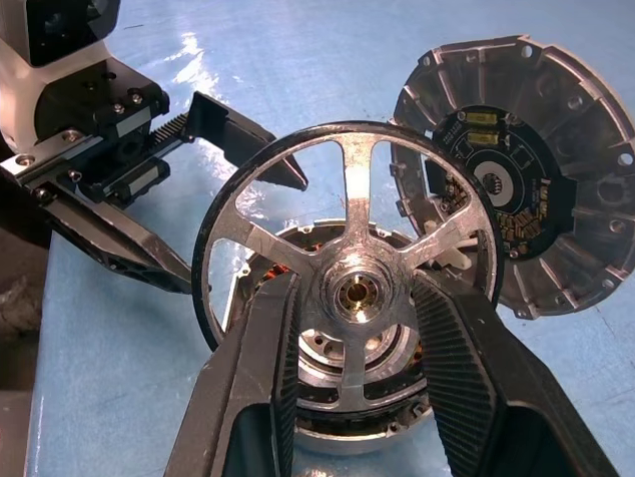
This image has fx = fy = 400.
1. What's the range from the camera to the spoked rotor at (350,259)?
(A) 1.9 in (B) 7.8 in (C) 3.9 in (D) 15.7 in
C
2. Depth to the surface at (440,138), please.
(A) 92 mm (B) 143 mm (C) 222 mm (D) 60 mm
B
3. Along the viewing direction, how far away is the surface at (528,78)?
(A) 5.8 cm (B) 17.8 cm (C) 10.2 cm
C
